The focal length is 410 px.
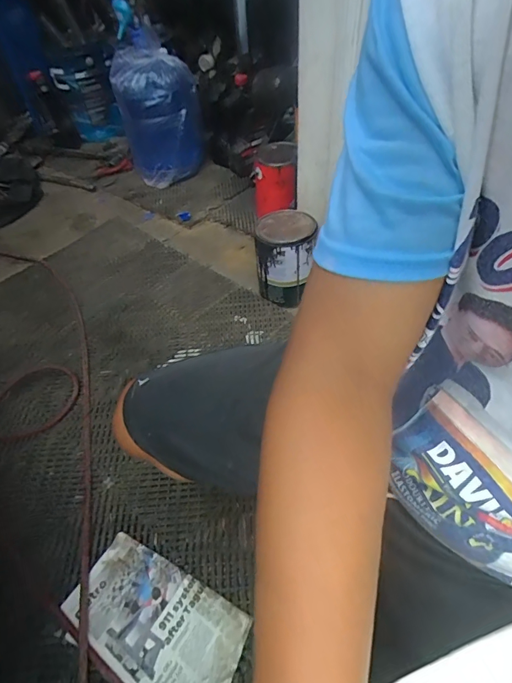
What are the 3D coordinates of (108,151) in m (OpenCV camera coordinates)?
(-0.615, -0.793, 1.723)

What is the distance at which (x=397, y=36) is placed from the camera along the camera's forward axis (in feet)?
0.669

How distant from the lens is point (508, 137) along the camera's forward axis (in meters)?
0.189

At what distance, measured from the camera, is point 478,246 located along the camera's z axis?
0.232m

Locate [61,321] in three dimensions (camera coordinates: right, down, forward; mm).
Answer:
(-526, -54, 1117)

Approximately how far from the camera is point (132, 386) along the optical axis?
564 millimetres

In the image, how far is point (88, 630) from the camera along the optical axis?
2.164ft

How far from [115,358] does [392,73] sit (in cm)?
93.6

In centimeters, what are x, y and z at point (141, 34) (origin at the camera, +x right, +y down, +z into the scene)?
(-38.7, -103.9, 139.5)

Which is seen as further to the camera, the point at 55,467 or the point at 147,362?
the point at 147,362

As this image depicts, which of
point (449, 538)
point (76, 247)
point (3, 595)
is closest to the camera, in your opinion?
point (449, 538)

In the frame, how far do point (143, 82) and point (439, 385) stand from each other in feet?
4.741

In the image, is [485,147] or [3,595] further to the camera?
[3,595]

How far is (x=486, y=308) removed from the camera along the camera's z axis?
9.79 inches

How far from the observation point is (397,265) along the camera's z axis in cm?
23.2

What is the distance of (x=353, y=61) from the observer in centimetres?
80.9

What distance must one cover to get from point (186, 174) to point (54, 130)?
0.812 metres

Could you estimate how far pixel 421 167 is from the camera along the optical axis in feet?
0.708

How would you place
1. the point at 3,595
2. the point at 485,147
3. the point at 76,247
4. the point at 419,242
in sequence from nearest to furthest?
the point at 485,147
the point at 419,242
the point at 3,595
the point at 76,247

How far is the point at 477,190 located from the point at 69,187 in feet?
5.750

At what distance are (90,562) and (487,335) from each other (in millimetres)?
750

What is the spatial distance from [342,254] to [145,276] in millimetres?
1066

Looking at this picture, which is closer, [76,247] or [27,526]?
[27,526]
